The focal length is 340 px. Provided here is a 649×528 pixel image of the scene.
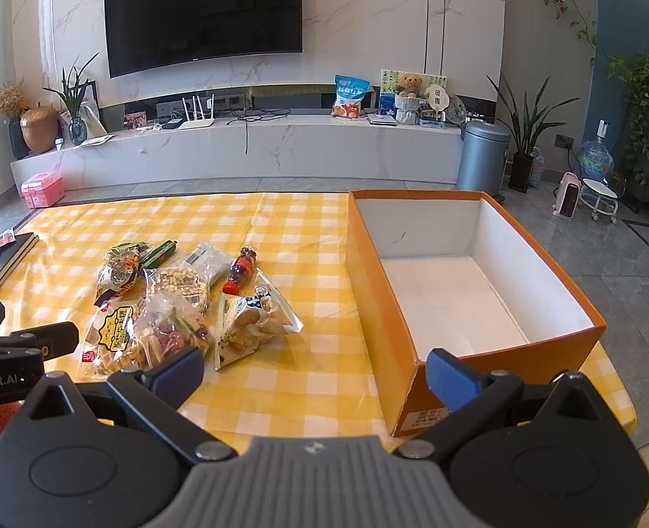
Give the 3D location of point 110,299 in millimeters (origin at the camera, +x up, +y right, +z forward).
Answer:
(-50, -309, 429)

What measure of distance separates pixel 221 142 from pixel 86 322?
152.3 centimetres

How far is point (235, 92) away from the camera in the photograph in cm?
177.7

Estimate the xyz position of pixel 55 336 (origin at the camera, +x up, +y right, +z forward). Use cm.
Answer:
(-3.7, -14.1, 13.7)

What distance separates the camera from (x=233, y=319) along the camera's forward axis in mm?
342

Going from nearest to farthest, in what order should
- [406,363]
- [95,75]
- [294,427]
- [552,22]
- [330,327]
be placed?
[406,363] < [294,427] < [330,327] < [552,22] < [95,75]

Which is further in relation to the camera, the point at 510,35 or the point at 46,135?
the point at 46,135

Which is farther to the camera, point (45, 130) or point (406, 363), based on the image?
point (45, 130)

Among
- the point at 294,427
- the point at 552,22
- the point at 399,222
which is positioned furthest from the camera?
the point at 552,22

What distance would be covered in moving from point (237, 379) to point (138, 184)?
1.901 m

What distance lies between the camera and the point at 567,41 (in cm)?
143.5

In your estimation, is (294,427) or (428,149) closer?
(294,427)

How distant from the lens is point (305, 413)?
1.023ft

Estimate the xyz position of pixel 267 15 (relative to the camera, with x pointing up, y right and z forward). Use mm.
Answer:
(1298, -287, 1444)

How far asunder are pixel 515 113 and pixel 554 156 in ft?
1.858

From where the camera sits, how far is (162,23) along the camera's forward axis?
56.15 inches

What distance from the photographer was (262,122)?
171.7cm

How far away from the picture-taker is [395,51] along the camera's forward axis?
162.8cm

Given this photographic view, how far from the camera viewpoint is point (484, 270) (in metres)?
0.494

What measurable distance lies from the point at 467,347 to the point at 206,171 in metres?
1.749

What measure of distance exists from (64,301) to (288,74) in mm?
1730

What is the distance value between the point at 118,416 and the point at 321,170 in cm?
180.9

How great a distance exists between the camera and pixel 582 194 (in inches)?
65.01
